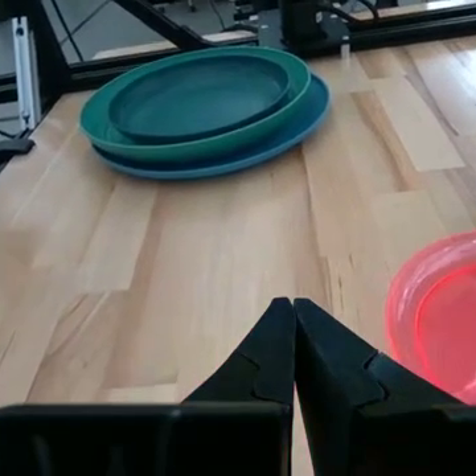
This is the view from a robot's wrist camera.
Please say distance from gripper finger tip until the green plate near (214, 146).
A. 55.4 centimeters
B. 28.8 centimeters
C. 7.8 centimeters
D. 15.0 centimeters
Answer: B.
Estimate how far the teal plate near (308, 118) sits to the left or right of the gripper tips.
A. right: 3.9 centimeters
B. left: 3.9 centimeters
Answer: A.
